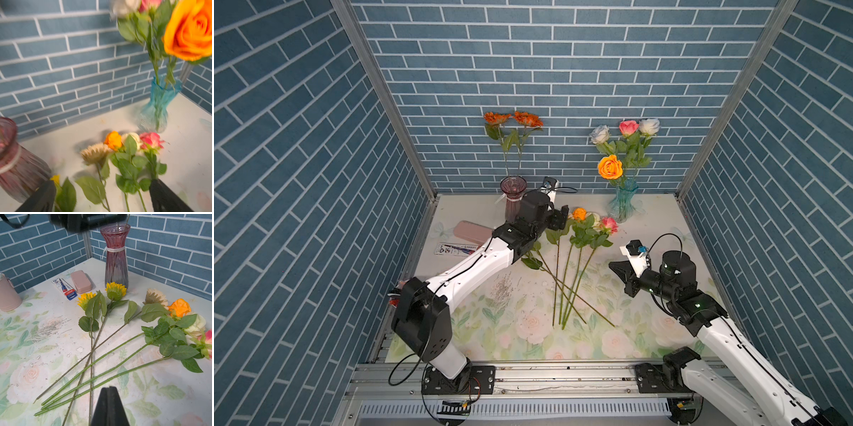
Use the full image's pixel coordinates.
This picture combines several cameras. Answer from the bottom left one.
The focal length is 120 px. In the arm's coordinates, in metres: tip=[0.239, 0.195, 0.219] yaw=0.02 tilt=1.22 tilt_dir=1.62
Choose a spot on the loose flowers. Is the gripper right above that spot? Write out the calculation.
Loose flowers: pixel (91, 359)
Going straight down, the gripper lands at: (115, 424)
Gap right in the image ≈ -0.060 m
Gap up in the image ≈ 0.133 m
Image right, in the arm's axes = (cos(yaw), sin(yaw)) = (cos(0.02), sin(0.02)) = (1.000, 0.020)
Image up, in the arm's axes = (-sin(yaw), cos(yaw)) = (-0.020, 1.000)
Move = gap right * image right + gap up * image up = -0.060 * (1.000, 0.020) + 0.133 * (-0.020, 1.000) = (-0.063, 0.132) m
Target = tip + move = (0.239, 0.195) + (-0.063, 0.132) = (0.176, 0.327) m
Length of the move = sqrt((-0.063)^2 + 0.132^2) = 0.146 m
Lined up (within 0.02 m)? 0.146 >= 0.02, so no
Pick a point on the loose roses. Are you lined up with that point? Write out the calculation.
Loose roses: pixel (179, 308)
Going straight down, the gripper lands at: (115, 424)
Gap right in the image ≈ 0.216 m
Gap up in the image ≈ 0.266 m
Image right, in the arm's axes = (cos(yaw), sin(yaw)) = (cos(0.02), sin(0.02)) = (1.000, 0.020)
Image up, in the arm's axes = (-sin(yaw), cos(yaw)) = (-0.020, 1.000)
Move = gap right * image right + gap up * image up = 0.216 * (1.000, 0.020) + 0.266 * (-0.020, 1.000) = (0.211, 0.270) m
Target = tip + move = (0.239, 0.195) + (0.211, 0.270) = (0.450, 0.465) m
Length of the move = sqrt(0.211^2 + 0.270^2) = 0.343 m
Lined up (within 0.02 m)? 0.343 >= 0.02, so no
